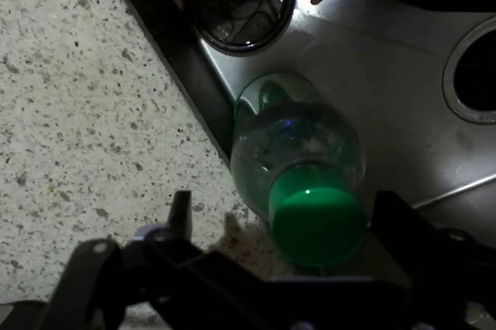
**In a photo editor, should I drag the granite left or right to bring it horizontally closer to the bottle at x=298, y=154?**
right

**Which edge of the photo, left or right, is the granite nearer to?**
left

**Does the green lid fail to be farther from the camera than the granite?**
yes

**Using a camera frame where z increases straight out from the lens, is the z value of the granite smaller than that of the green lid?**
no

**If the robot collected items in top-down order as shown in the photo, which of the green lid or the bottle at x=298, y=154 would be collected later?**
the green lid

